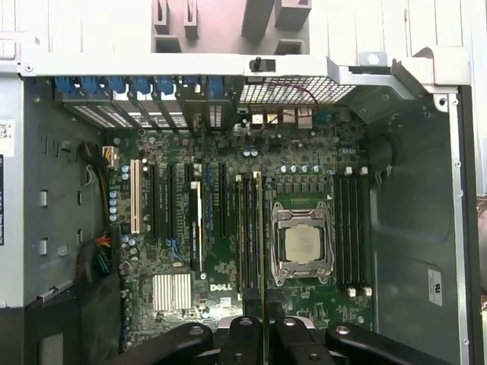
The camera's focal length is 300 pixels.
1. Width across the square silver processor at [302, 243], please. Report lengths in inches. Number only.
1.7
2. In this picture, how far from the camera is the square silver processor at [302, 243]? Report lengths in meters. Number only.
0.366
